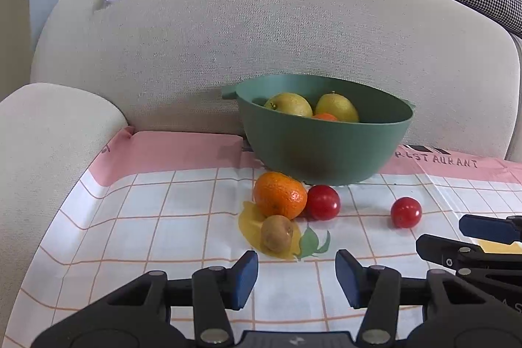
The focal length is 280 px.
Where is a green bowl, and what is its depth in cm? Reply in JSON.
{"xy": [324, 151], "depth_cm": 22.6}
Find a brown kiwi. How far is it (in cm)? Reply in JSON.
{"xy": [276, 232], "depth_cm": 19.6}
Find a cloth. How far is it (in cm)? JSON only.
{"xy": [154, 203], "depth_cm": 23.7}
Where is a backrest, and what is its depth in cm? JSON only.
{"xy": [257, 30], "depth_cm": 32.5}
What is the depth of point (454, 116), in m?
0.411
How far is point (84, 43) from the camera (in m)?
0.283
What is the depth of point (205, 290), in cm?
8.3
